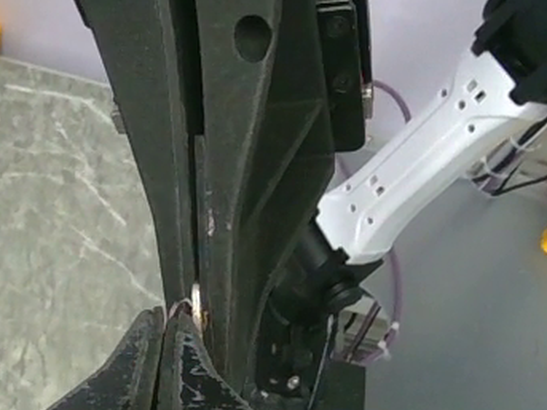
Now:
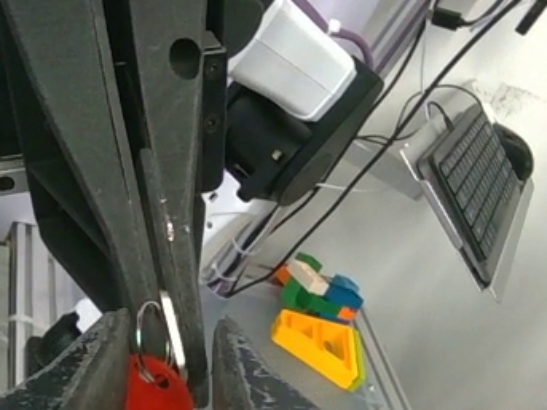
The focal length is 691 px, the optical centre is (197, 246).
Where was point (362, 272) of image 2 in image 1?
out of view
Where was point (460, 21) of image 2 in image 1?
out of view
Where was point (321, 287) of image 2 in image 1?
out of view
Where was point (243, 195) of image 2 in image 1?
[516, 97]
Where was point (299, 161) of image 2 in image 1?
out of view
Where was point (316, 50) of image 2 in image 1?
out of view
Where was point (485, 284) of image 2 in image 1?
out of view
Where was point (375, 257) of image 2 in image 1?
out of view
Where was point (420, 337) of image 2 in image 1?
out of view
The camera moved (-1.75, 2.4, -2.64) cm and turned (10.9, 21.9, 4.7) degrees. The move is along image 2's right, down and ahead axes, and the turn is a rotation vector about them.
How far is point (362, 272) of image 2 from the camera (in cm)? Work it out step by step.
Same point in image 1: out of view, so can't triangulate
Depth by eye ≈ 130.9 cm
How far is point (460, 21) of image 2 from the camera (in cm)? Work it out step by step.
Same point in image 1: out of view, so can't triangulate
Depth by eye ≈ 63.7 cm
